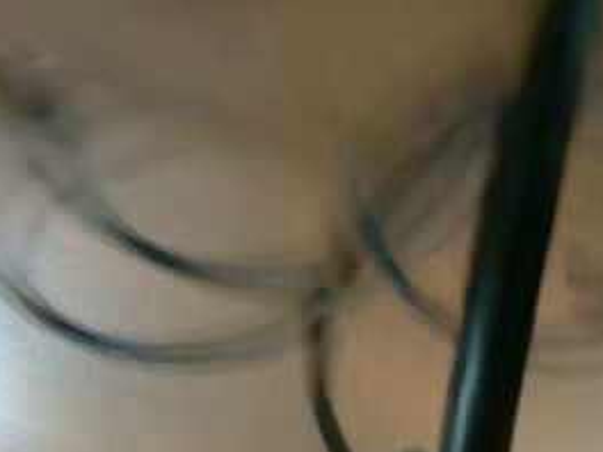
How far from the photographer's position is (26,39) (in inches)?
14.78

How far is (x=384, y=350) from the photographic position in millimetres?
338

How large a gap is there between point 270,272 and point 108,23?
0.446ft

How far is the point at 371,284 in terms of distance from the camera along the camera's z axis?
33.7 centimetres

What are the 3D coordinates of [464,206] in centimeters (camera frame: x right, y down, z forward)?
(7.2, -0.9, 32.1)

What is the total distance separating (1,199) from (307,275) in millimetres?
152

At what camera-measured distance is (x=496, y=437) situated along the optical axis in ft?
1.067

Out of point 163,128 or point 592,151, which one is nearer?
point 592,151

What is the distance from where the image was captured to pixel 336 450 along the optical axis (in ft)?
1.144

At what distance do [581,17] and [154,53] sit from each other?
193mm

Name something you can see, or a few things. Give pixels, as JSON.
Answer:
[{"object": "black cable strand", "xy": [524, 202]}]

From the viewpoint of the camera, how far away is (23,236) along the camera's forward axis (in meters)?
0.384

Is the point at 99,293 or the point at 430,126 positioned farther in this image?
the point at 99,293

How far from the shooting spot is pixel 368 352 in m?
0.340

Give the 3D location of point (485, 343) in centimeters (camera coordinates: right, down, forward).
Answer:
(8.2, 5.3, 32.3)

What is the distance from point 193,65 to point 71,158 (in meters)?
0.073

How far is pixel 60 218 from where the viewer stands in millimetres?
378
